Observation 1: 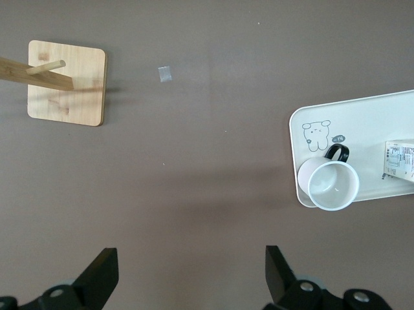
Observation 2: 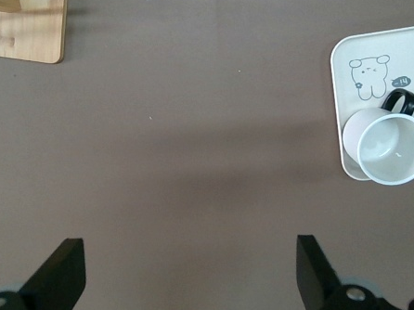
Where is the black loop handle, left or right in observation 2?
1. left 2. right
2. right
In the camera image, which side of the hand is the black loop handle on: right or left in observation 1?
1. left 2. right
2. right
